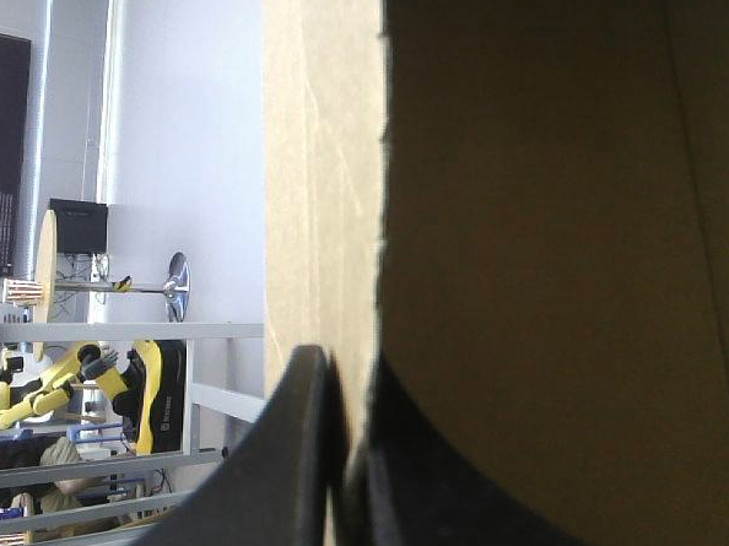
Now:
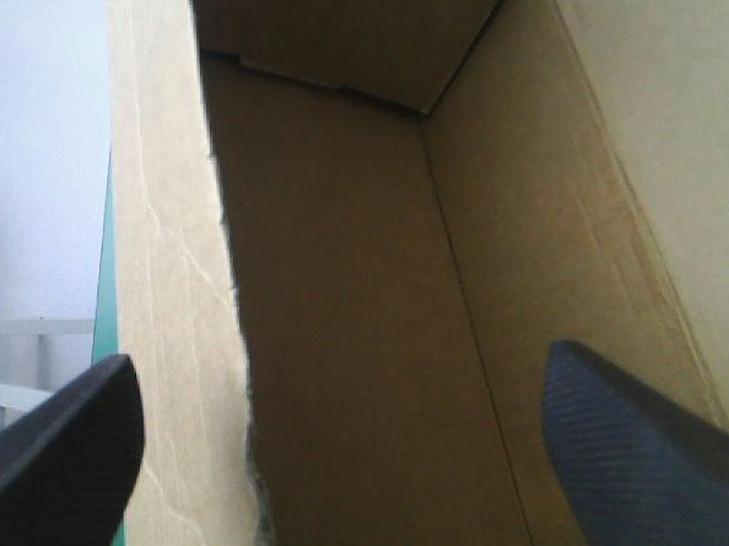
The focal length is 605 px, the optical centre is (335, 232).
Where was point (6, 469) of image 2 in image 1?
on the gripper
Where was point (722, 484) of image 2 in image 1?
on the gripper
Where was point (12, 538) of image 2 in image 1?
on the gripper
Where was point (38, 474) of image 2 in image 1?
on the gripper
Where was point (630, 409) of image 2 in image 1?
on the gripper
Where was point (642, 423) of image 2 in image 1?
on the gripper
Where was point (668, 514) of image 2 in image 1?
on the gripper
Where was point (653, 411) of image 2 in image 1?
on the gripper
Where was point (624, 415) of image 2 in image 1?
on the gripper
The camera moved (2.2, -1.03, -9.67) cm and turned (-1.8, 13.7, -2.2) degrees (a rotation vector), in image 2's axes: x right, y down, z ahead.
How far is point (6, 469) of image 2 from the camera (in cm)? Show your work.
In image 1: it moves with the camera, so can't triangulate
Depth ≈ 7.7 cm
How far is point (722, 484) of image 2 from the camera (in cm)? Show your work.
In image 1: it moves with the camera, so can't triangulate
Depth ≈ 7.0 cm
